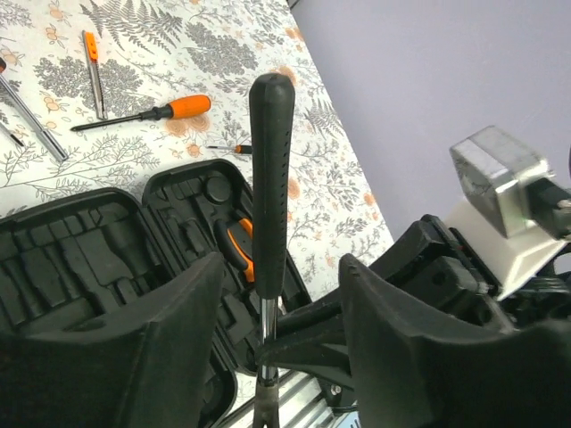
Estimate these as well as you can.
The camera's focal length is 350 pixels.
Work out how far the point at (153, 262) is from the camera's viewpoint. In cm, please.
35.7 centimetres from the camera.
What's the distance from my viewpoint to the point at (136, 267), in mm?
Roughly 350 millimetres.
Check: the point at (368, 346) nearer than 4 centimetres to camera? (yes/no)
no
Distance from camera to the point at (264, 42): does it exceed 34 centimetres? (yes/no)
yes
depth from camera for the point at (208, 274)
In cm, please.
About 12.5 centimetres from the camera.
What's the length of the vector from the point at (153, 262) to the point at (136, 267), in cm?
approx 1.6 centimetres
